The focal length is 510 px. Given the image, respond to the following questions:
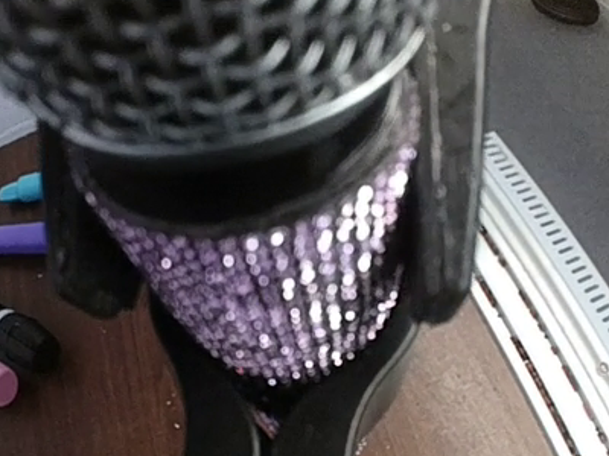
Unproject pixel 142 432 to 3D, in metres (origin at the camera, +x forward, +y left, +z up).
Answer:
(0.387, 0.135, -0.168)

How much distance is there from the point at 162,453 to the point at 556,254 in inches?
15.54

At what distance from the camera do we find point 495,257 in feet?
1.484

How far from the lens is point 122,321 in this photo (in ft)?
1.472

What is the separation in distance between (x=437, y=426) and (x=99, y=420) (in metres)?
0.283

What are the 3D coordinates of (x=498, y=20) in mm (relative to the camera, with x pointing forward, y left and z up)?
(670, -280, 304)

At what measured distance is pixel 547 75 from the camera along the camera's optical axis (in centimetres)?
59.5

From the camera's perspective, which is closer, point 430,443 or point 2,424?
point 430,443

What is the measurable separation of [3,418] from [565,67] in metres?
0.767

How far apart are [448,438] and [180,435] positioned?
8.45 inches

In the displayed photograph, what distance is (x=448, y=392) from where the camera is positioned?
385 millimetres

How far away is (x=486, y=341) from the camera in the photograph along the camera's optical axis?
1.334 ft

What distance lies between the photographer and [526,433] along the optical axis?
35.7 cm

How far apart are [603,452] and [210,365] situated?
389mm

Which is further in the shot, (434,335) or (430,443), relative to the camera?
(434,335)

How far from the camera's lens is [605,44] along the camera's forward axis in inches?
24.87

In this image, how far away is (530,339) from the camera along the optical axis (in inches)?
15.84

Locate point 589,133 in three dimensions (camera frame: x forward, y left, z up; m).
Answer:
(0.533, -0.333, 0.117)

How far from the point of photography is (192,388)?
0.092m

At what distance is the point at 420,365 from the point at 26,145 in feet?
1.841
